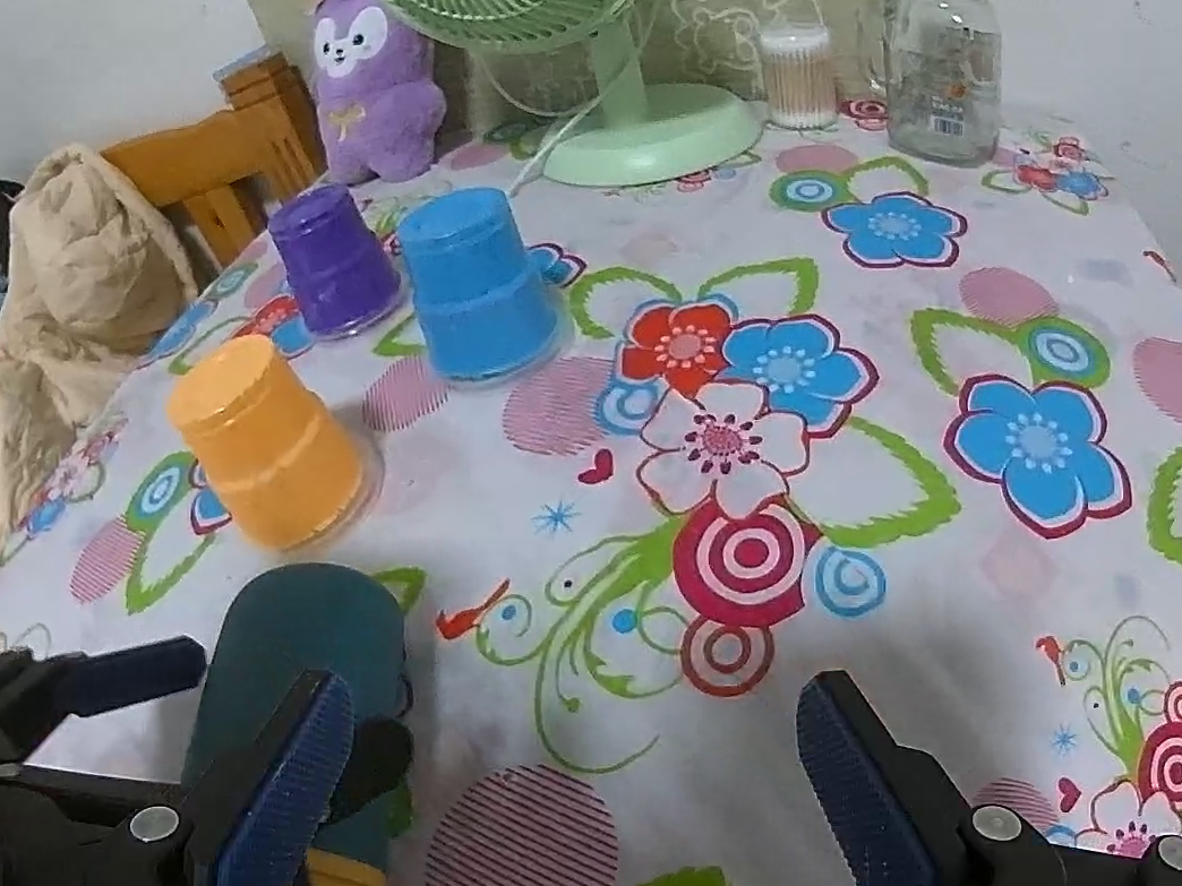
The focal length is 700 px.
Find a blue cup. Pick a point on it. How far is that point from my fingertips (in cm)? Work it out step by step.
Where the fingertips would meet: at (578, 689), depth ≈ 12.9 cm
Blue cup: at (487, 312), depth ≈ 30.1 cm
Ahead = object depth - fingertip depth = 30.1 - 12.9 = 17.2 cm
Right of the fingertips ≈ -3.9 cm
Down from the fingertips ≈ -11.8 cm
Distance = √(ahead² + right² + down²) = √(17.2² + (-3.9)² + (-11.8)²) = 21.2 cm
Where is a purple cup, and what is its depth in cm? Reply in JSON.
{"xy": [342, 276], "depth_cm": 37.2}
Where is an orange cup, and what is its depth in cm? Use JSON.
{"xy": [285, 471], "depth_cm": 26.2}
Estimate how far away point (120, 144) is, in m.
0.669
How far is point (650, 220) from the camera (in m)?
0.403
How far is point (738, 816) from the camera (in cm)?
17.9
